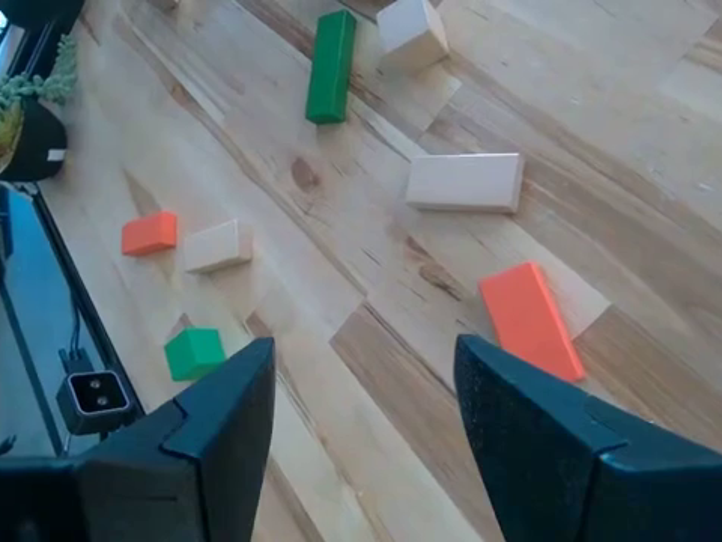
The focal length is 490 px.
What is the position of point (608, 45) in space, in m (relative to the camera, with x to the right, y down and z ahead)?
(0.125, -0.114, 0.257)

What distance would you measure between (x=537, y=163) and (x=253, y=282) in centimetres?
21.1

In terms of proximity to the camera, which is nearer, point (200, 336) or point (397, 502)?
point (397, 502)

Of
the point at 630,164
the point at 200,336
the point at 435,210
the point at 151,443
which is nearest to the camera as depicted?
the point at 151,443

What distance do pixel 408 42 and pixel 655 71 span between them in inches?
4.98

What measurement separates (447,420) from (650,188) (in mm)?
154

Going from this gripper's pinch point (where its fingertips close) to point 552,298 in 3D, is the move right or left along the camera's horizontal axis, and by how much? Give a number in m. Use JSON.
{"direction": "right", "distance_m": 0.091}

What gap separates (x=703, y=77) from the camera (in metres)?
0.235

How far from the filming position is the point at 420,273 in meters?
0.295

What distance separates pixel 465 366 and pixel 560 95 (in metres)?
0.218

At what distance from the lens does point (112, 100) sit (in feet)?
1.667

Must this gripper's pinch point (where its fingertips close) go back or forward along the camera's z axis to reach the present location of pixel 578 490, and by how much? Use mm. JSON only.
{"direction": "back", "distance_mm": 45}

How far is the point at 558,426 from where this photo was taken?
6.9 centimetres

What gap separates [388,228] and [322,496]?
175 millimetres

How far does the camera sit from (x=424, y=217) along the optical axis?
298 millimetres

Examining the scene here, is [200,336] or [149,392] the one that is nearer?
[200,336]

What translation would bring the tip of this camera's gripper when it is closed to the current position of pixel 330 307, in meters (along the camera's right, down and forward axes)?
(-0.023, 0.005, 0.216)

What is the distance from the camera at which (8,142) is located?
19.21 inches

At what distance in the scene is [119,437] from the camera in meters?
0.062

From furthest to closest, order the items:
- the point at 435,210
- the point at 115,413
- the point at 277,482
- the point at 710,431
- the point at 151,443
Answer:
the point at 115,413 > the point at 277,482 > the point at 435,210 > the point at 710,431 > the point at 151,443

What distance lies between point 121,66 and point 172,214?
0.698 ft

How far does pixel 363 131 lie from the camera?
33.0 centimetres

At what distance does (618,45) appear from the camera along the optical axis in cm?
25.5

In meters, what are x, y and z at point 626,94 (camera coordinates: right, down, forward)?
(0.130, -0.087, 0.250)

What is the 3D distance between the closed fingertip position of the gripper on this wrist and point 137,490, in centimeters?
7.0

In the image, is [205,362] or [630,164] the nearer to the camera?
[630,164]

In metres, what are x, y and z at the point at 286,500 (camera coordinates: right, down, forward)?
(-0.050, 0.154, 0.323)
